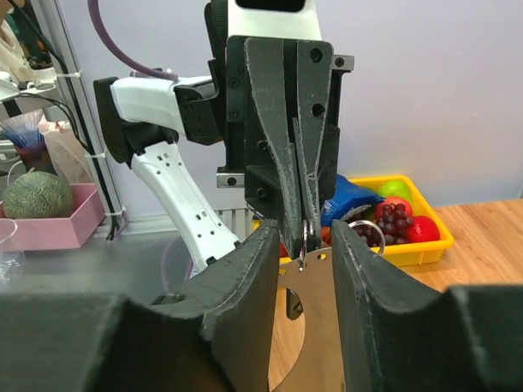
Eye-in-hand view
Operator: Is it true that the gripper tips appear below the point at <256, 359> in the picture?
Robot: No.
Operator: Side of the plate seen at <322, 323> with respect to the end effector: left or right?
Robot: To bring the tool in line with the plate seen at <322, 323>, nudge it right.
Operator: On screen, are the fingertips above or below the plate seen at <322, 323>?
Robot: The fingertips appear above the plate seen at <322, 323> in the picture.
